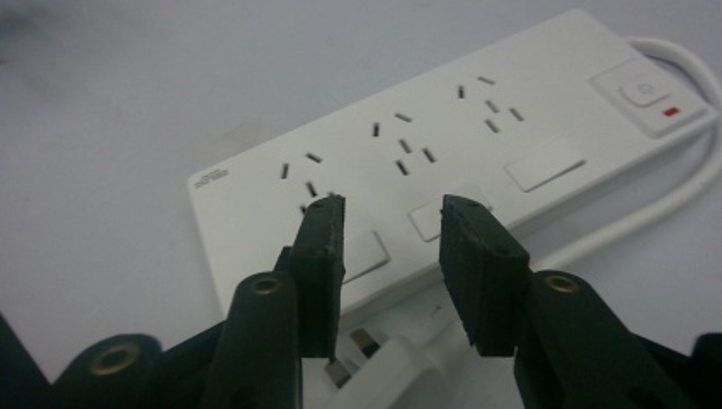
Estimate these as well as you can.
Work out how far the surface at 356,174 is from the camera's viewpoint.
156 millimeters
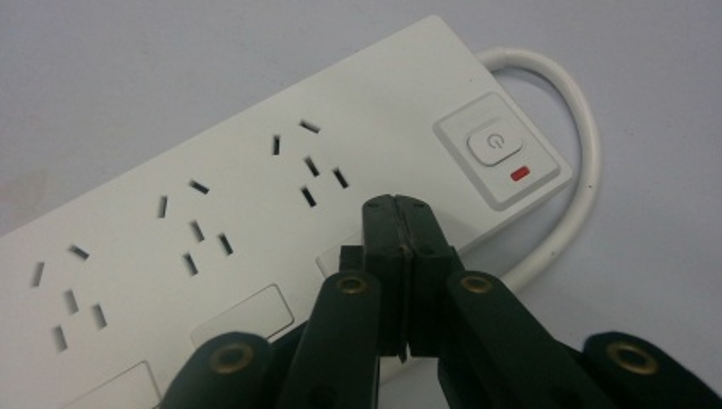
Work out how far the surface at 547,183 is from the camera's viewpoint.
126 millimeters
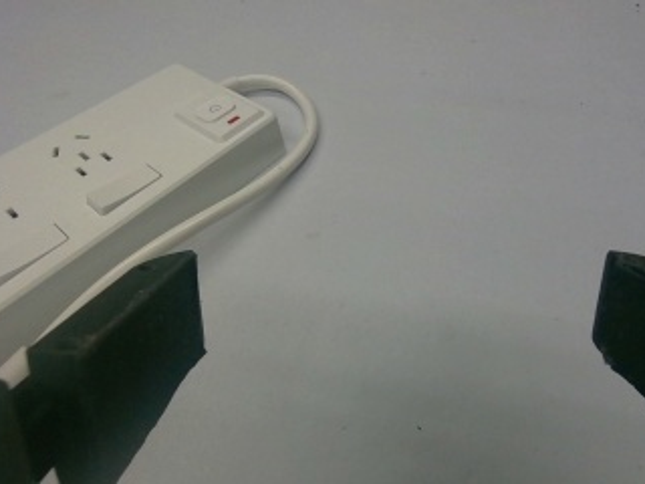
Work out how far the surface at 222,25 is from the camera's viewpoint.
333 millimeters
